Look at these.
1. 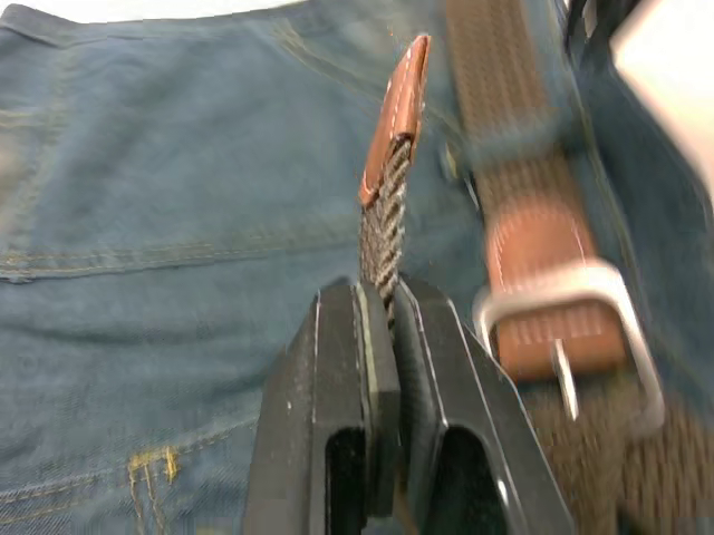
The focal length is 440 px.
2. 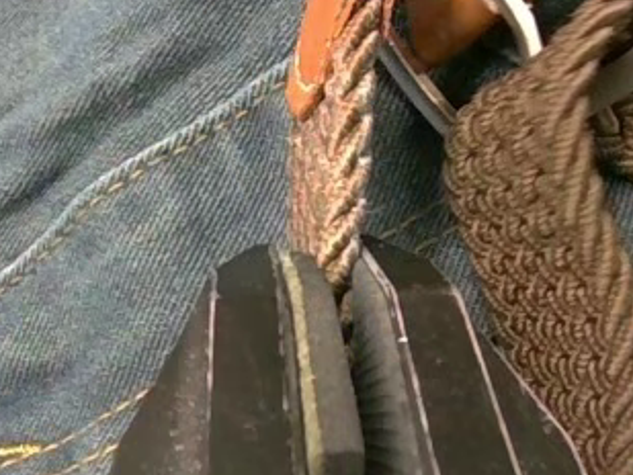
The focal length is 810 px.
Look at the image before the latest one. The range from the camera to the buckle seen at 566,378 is 118 millimeters.
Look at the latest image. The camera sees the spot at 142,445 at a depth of 65 millimeters.
